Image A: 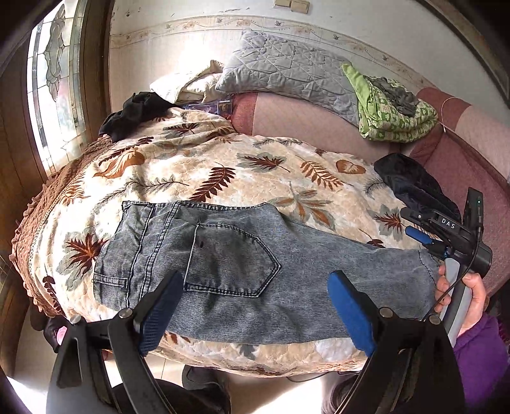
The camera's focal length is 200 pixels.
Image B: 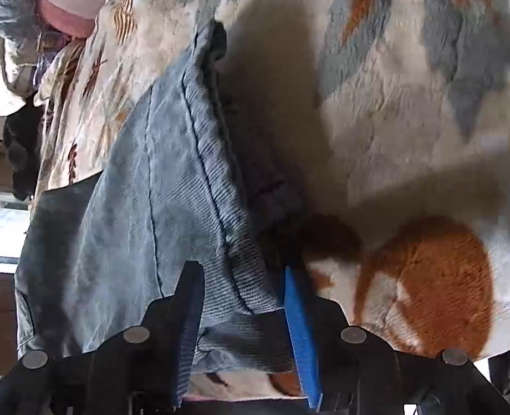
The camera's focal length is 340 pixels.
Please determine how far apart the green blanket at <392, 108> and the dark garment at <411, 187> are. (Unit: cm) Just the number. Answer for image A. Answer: 33.7
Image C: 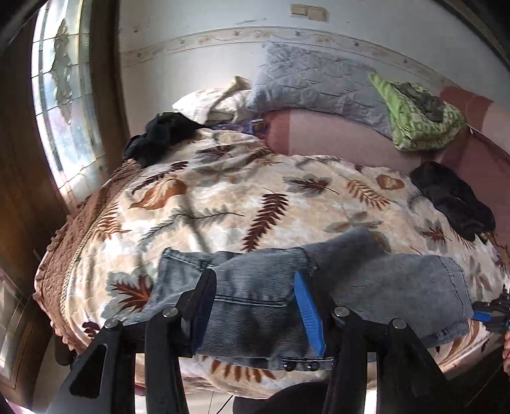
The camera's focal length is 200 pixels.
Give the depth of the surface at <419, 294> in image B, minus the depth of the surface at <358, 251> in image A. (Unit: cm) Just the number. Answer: -20.2
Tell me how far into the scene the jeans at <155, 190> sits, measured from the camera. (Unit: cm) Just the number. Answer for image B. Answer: 17.6
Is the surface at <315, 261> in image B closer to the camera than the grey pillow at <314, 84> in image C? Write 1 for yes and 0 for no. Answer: 1
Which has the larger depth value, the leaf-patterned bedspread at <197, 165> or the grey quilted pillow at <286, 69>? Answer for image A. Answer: grey quilted pillow
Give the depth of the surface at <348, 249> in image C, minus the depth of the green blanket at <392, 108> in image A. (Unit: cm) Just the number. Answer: -27.6
